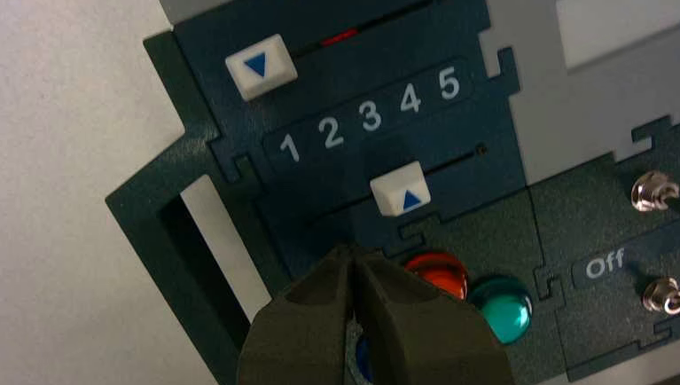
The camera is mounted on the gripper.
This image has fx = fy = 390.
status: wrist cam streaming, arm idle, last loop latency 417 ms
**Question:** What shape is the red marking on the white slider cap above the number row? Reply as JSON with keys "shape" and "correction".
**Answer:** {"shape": "triangle", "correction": "the marking is blue, not red"}

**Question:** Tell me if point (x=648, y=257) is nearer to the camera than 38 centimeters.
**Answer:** Yep.

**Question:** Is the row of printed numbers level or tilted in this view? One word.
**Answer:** Tilted

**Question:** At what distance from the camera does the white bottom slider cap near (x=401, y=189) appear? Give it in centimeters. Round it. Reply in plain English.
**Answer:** In this image, the depth of the white bottom slider cap near (x=401, y=189) is roughly 13 centimeters.

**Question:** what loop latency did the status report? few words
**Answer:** 417 ms

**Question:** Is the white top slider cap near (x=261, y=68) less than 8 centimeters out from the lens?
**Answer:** Nope.

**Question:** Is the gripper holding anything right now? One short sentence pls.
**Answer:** No, nothing is visibly held between the fingers.

